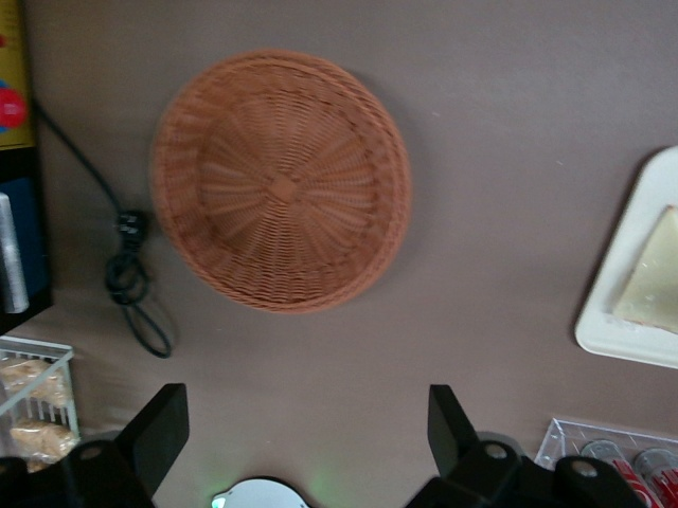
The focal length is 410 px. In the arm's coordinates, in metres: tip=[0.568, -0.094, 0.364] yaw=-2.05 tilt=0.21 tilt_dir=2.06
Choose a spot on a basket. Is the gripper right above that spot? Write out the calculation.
Basket: pixel (283, 187)
Going straight down, the gripper lands at: (364, 207)
Offset right in the picture ≈ -0.097 m
Offset up in the picture ≈ 0.022 m
Picture right, in the arm's axes = (cos(yaw), sin(yaw)) = (cos(-2.05), sin(-2.05)) = (-0.461, -0.887)
Picture up, in the arm's axes = (-sin(yaw), cos(yaw)) = (0.887, -0.461)
Move = offset right × picture right + offset up × picture up = -0.097 × (-0.461, -0.887) + 0.022 × (0.887, -0.461) = (0.064, 0.076) m
New position = tip + move = (0.568, -0.094) + (0.064, 0.076) = (0.632, -0.018) m
Length of the move = √(0.064² + 0.076²) = 0.099 m
Lined up (within 0.02 m)? 0.099 ≥ 0.02, so no
